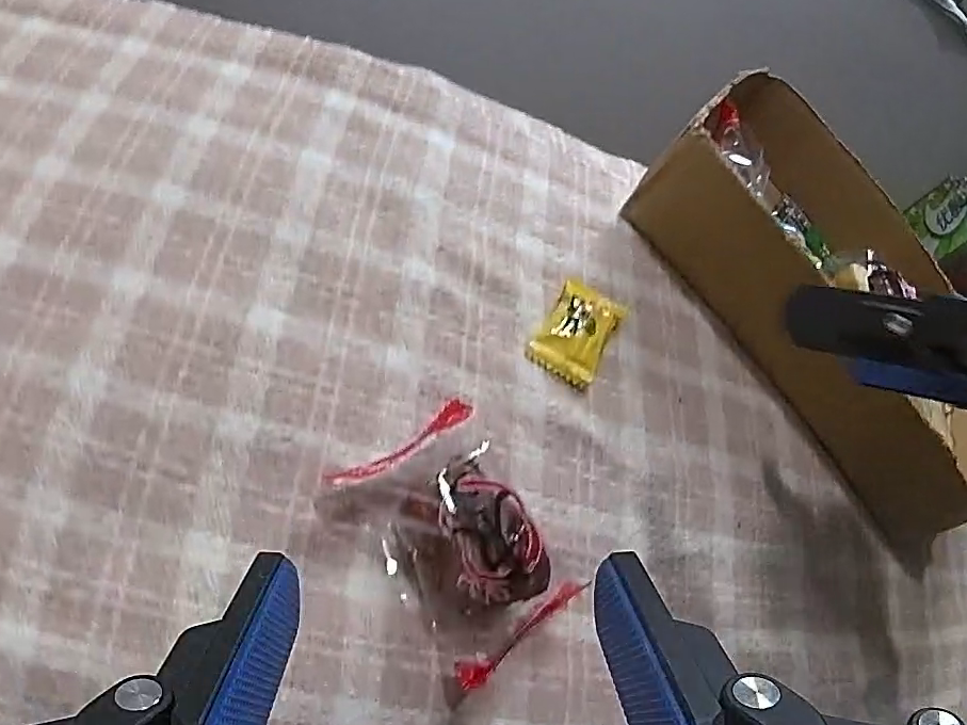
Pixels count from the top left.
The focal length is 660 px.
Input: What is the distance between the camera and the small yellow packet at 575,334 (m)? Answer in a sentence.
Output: From the lens, the small yellow packet at 575,334 is about 0.252 meters away.
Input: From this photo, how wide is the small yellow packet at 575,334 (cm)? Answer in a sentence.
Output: The span of the small yellow packet at 575,334 from edge to edge is 2.7 centimeters.
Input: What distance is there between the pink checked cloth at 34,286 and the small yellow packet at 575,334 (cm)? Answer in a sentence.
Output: The Euclidean distance from the pink checked cloth at 34,286 to the small yellow packet at 575,334 measures 19.7 centimeters.
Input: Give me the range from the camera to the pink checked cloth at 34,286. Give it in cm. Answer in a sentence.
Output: The distance between the lens and the pink checked cloth at 34,286 is 17.9 centimeters.
